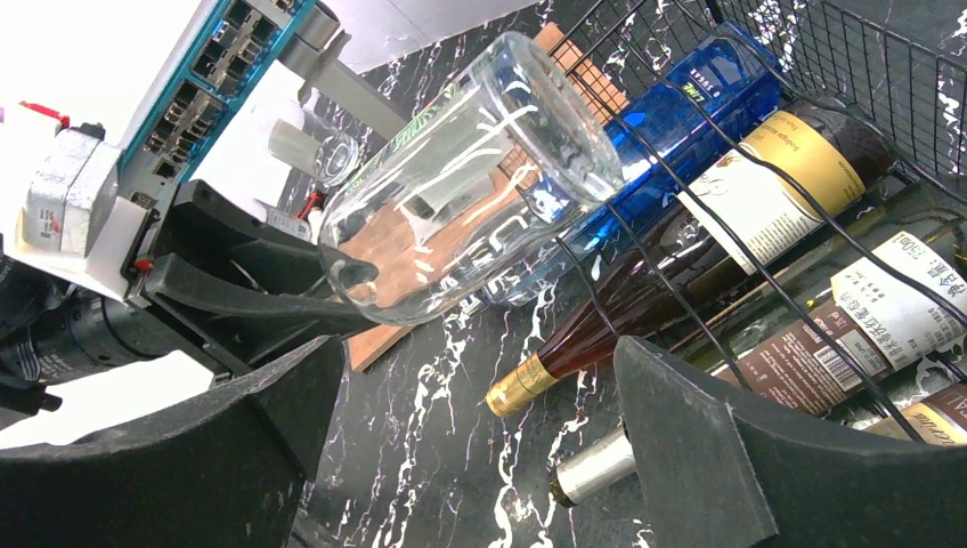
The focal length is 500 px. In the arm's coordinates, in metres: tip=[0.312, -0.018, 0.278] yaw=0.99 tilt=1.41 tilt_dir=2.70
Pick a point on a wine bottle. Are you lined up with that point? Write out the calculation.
Wine bottle: pixel (811, 139)
Spot straight below the gripper: (726, 447)
Gap right in the image ≈ 0.105 m
Gap up in the image ≈ 0.149 m
Image right, in the arm's axes = (cos(yaw), sin(yaw)) = (cos(0.99), sin(0.99)) = (0.549, 0.836)
Image up, in the arm's axes = (-sin(yaw), cos(yaw)) = (-0.836, 0.549)
Move = gap right * image right + gap up * image up = 0.105 * (0.549, 0.836) + 0.149 * (-0.836, 0.549) = (-0.067, 0.170) m
Goal = tip + move = (0.312, -0.018) + (-0.067, 0.170) = (0.245, 0.152) m
Length of the move = sqrt((-0.067)^2 + 0.170^2) = 0.183 m
Lined up (within 0.02 m)? 0.183 >= 0.02, so no
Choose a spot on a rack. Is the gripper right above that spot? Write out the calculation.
Rack: pixel (844, 56)
Spot straight below the gripper: (726, 447)
Gap right in the image ≈ 0.147 m
Gap up in the image ≈ 0.262 m
Image right, in the arm's axes = (cos(yaw), sin(yaw)) = (cos(0.99), sin(0.99)) = (0.549, 0.836)
Image up, in the arm's axes = (-sin(yaw), cos(yaw)) = (-0.836, 0.549)
Move = gap right * image right + gap up * image up = 0.147 * (0.549, 0.836) + 0.262 * (-0.836, 0.549) = (-0.138, 0.267) m
Goal = tip + move = (0.312, -0.018) + (-0.138, 0.267) = (0.174, 0.249) m
Length of the move = sqrt((-0.138)^2 + 0.267^2) = 0.301 m
Lined up (within 0.02 m)? 0.301 >= 0.02, so no
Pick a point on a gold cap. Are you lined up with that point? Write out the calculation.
Gold cap: pixel (528, 379)
Spot straight below the gripper: (726, 447)
Gap right in the image ≈ -0.125 m
Gap up in the image ≈ 0.060 m
Image right, in the arm's axes = (cos(yaw), sin(yaw)) = (cos(0.99), sin(0.99)) = (0.549, 0.836)
Image up, in the arm's axes = (-sin(yaw), cos(yaw)) = (-0.836, 0.549)
Move = gap right * image right + gap up * image up = -0.125 * (0.549, 0.836) + 0.060 * (-0.836, 0.549) = (-0.119, -0.072) m
Goal = tip + move = (0.312, -0.018) + (-0.119, -0.072) = (0.193, -0.090) m
Length of the move = sqrt((-0.119)^2 + (-0.072)^2) = 0.139 m
Lined up (within 0.02 m)? 0.139 >= 0.02, so no
